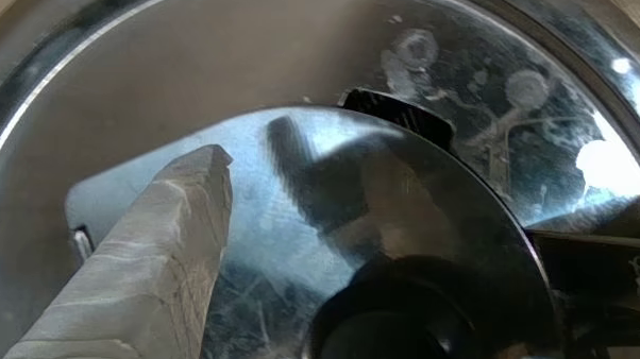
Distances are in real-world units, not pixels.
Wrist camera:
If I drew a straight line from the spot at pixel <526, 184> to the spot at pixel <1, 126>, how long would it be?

Straight line: 5.6 in.

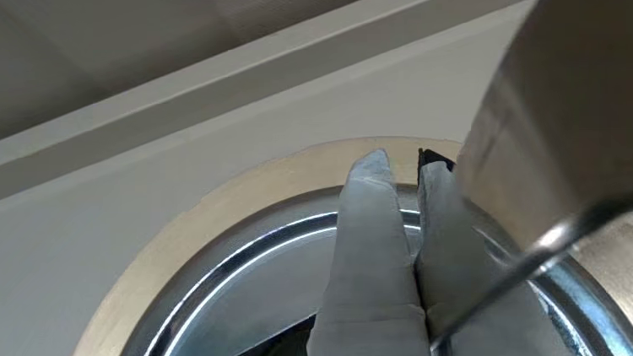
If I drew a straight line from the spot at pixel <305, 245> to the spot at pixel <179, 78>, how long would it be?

Straight line: 4.2 in.

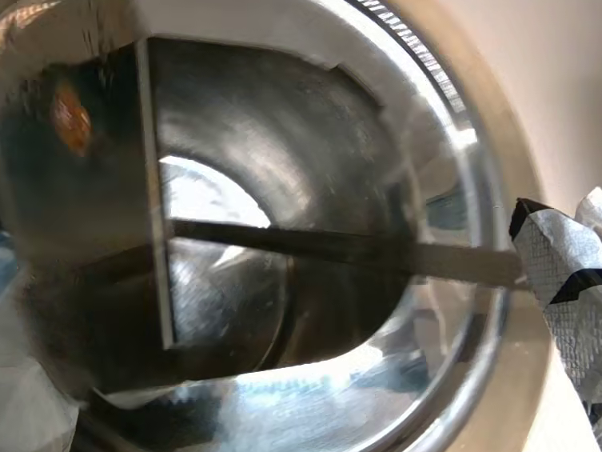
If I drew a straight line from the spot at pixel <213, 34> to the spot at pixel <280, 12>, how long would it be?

Straight line: 1.4 in.

